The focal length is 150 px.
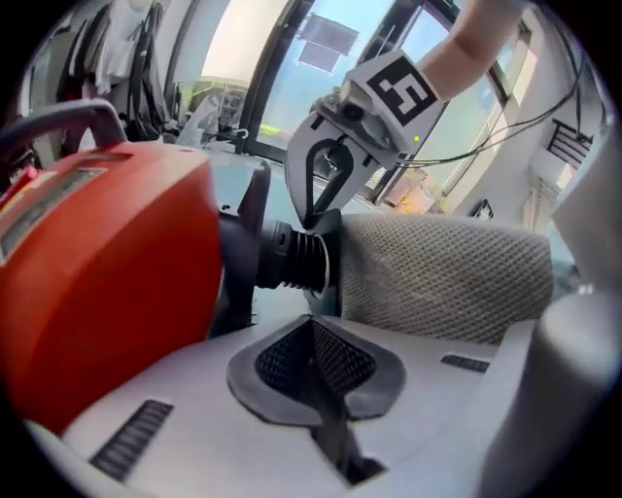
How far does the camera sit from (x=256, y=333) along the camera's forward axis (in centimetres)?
7.9

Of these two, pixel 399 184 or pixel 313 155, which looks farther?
pixel 399 184

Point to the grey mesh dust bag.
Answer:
(437, 267)

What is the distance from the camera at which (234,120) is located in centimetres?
117.6

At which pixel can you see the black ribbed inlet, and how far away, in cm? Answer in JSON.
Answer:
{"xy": [293, 258], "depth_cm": 12.3}

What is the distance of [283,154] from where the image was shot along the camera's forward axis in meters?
1.343

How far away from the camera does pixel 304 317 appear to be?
3.89 inches

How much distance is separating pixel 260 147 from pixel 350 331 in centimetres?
166.5

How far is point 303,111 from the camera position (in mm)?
1071

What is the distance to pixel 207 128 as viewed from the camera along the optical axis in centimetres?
90.2

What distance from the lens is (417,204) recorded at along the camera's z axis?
1.439m

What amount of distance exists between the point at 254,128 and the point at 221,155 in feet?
1.341

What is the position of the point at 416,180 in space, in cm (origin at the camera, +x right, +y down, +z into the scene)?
(141.0, -86.6, 159.5)

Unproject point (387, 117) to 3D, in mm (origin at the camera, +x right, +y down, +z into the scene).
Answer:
(65, -108, 91)

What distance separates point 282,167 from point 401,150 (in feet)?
4.833

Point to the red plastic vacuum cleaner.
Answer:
(98,264)

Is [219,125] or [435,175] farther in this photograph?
[435,175]

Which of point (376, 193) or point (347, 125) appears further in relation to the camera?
point (376, 193)

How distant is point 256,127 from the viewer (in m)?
1.134

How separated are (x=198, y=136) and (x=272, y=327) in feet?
3.608
